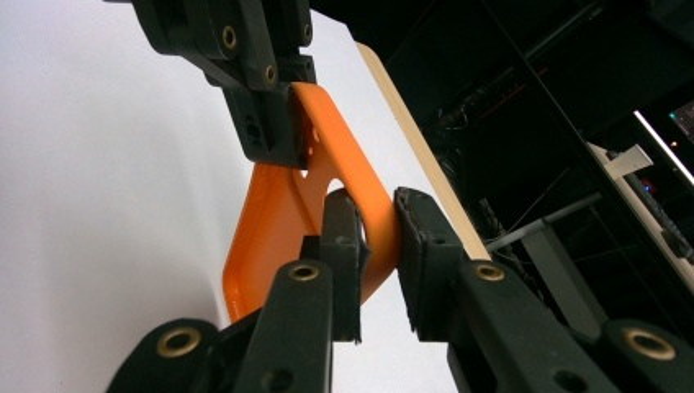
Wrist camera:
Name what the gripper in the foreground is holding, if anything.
The rim of an orange tray-like object.

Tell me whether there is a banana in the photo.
No, there isn't.

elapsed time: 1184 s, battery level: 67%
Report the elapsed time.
The elapsed time is 1184 s.

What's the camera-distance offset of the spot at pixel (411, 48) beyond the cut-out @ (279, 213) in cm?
Something like 136.4 cm.

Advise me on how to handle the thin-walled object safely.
Grip its rim firmly but gently so the thin wall doesn't bend or slip.

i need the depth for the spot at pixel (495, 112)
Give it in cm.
196.7 cm or so.

